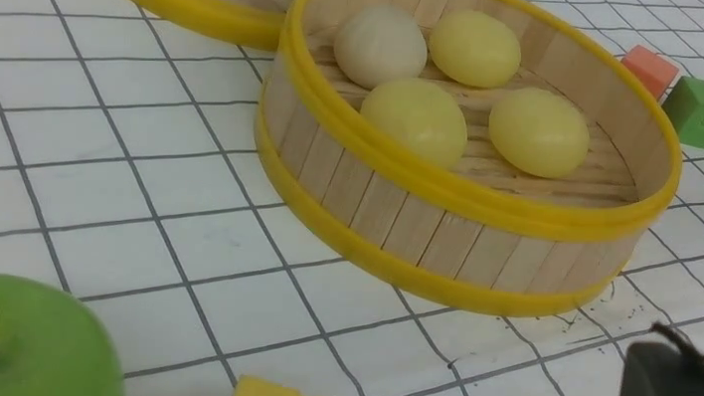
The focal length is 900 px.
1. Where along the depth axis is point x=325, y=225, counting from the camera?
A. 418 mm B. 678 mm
A.
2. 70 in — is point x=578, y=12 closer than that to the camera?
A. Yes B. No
A.
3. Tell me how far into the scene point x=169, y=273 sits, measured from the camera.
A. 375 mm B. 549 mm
A.
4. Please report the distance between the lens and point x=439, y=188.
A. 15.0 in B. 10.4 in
A.
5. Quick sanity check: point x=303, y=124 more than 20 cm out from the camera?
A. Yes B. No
A.
